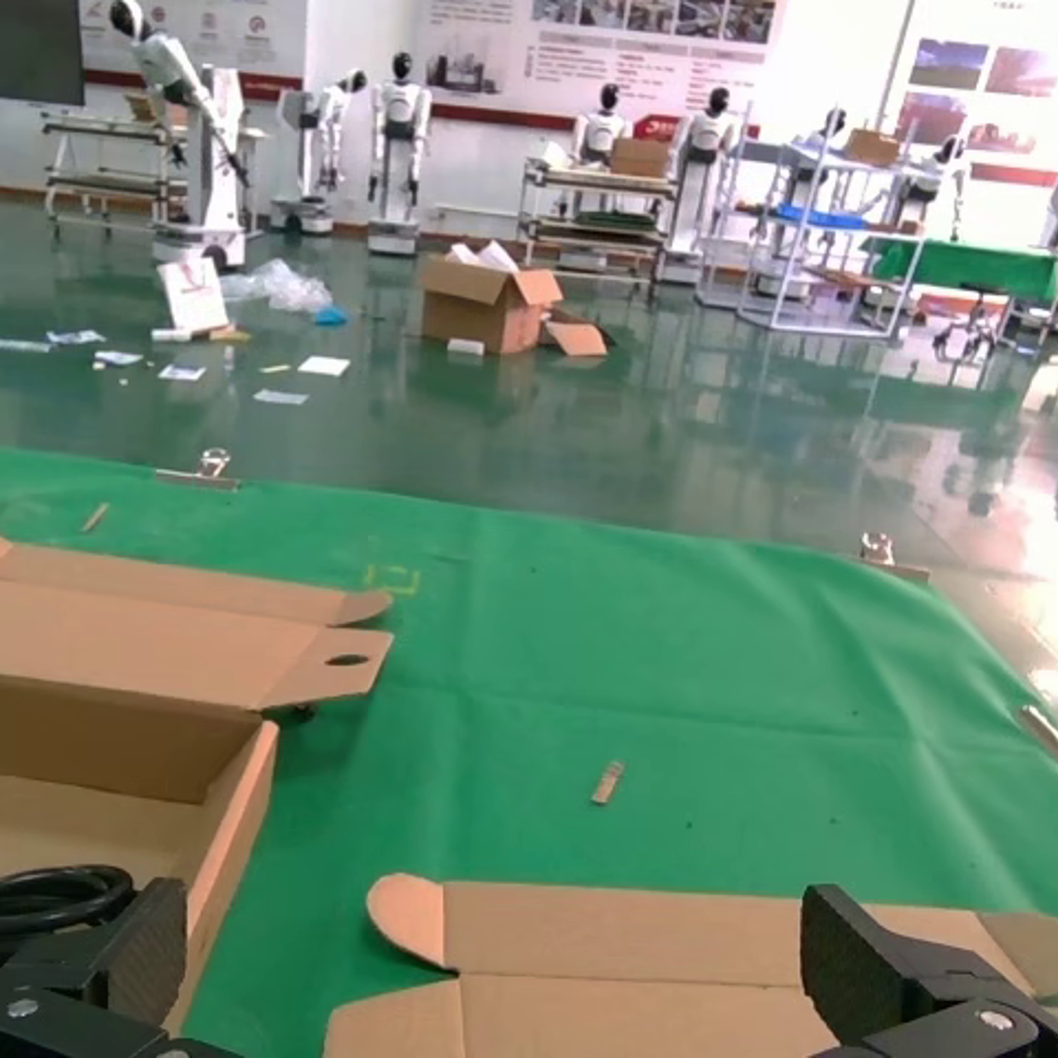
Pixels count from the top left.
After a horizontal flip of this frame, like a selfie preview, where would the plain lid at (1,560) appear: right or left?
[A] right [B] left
A
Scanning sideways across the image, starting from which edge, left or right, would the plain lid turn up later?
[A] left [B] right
B
